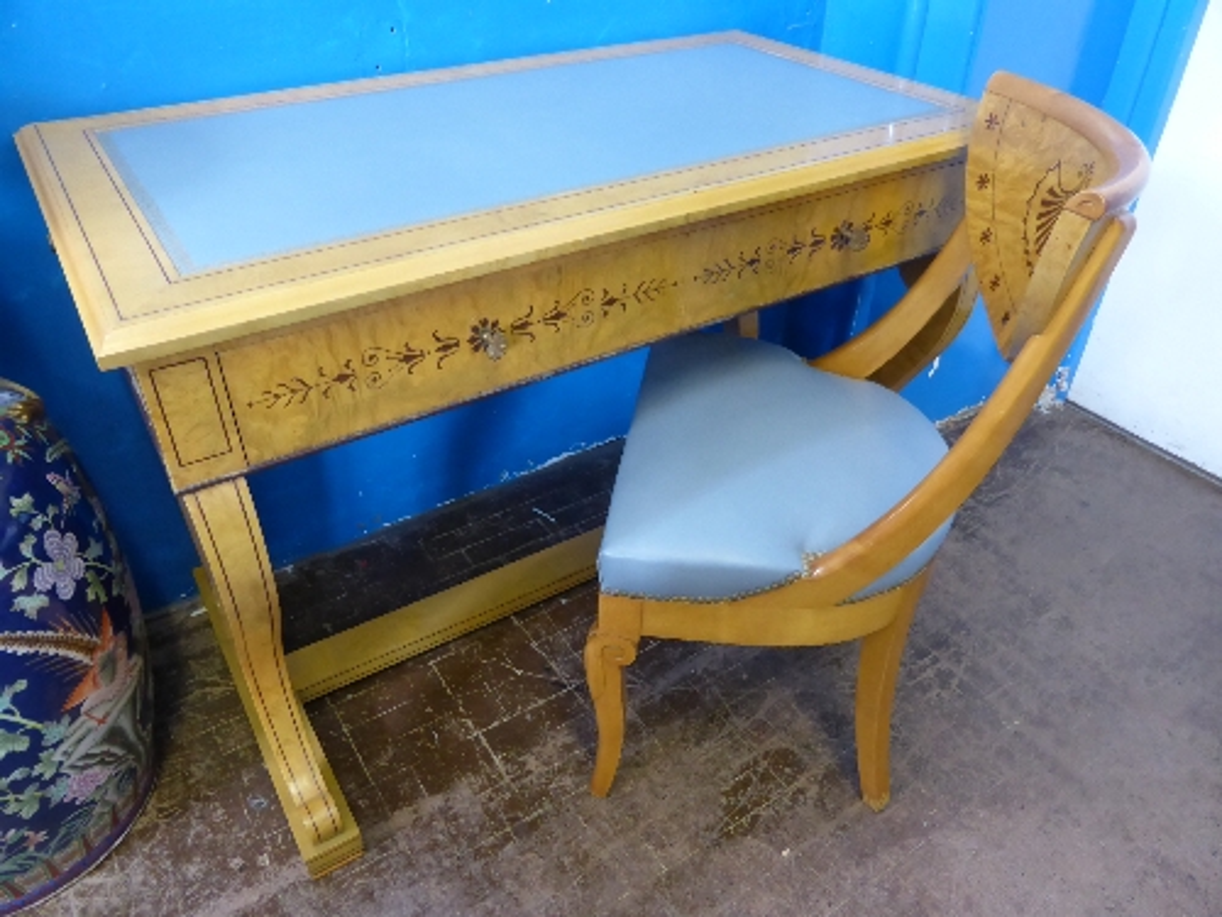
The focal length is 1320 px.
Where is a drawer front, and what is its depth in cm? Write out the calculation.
Pixel: (524, 321)
Endpoints: (157, 431), (956, 196)
Apparent size = √((956 - 157)² + (431 - 196)²) = 833 px
Real size ≈ 96.9 cm
Distance = focal length · real size / apparent size = 1320 · 96.9 / 833 = 153.6 cm
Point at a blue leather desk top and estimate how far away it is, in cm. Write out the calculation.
Pixel: (472, 143)
Endpoints: (135, 194), (934, 106)
Apparent size = √((934 - 135)² + (194 - 106)²) = 804 px
Real size ≈ 101.7 cm
Distance = focal length · real size / apparent size = 1320 · 101.7 / 804 = 167.0 cm
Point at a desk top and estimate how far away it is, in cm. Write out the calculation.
Pixel: (443, 174)
Endpoints: (54, 240), (964, 101)
Apparent size = √((964 - 54)² + (240 - 101)²) = 921 px
Real size ≈ 111.4 cm
Distance = focal length · real size / apparent size = 1320 · 111.4 / 921 = 159.7 cm
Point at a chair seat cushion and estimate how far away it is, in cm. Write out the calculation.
Pixel: (756, 470)
Endpoints: (612, 507), (934, 429)
Apparent size = √((934 - 612)² + (507 - 429)²) = 331 px
Real size ≈ 42.1 cm
Distance = focal length · real size / apparent size = 1320 · 42.1 / 331 = 167.9 cm
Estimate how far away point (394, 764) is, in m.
1.948
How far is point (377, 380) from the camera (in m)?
1.484
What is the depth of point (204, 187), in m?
1.555
